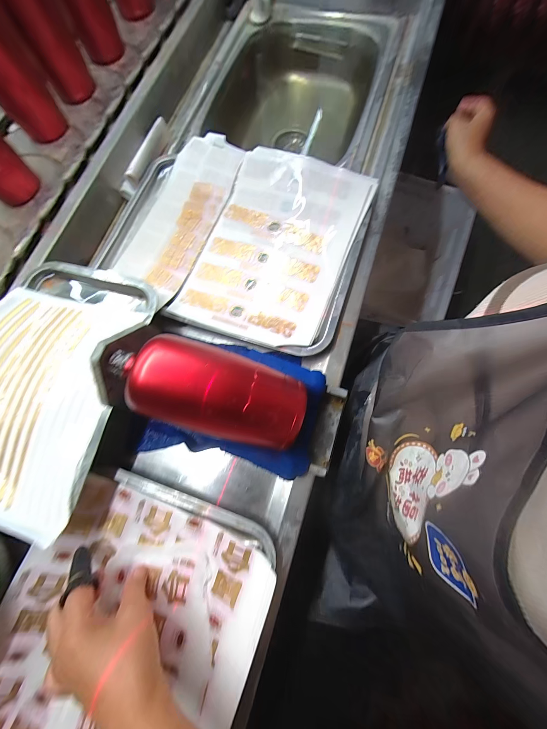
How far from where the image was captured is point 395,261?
3.461 ft

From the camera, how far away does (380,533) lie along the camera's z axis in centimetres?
30.1

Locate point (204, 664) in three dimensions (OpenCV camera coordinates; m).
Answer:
(-0.073, 0.314, 0.268)

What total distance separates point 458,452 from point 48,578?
444 mm

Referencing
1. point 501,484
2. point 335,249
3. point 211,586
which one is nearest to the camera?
point 501,484

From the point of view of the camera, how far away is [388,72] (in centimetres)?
48.7

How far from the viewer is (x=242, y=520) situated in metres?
0.29

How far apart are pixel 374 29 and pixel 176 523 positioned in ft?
3.13

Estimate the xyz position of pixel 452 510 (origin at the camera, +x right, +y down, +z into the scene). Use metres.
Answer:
(0.116, 0.096, 0.168)

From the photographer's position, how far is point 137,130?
1.591ft

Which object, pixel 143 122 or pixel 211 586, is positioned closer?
pixel 211 586

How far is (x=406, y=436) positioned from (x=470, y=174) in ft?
1.44

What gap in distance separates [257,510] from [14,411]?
316mm

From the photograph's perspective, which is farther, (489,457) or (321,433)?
(321,433)

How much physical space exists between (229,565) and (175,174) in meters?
0.58

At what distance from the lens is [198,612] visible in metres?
0.28

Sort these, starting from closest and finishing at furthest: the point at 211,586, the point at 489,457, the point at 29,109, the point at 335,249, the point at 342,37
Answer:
1. the point at 489,457
2. the point at 211,586
3. the point at 335,249
4. the point at 29,109
5. the point at 342,37

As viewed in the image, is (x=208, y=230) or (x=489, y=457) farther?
(x=208, y=230)

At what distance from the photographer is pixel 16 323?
33.9 centimetres

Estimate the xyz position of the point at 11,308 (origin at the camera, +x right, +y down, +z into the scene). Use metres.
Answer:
(-0.349, -0.074, 0.342)

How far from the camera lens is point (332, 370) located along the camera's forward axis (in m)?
0.34

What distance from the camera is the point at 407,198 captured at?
3.176 ft

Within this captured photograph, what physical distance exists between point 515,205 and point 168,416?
0.55 metres
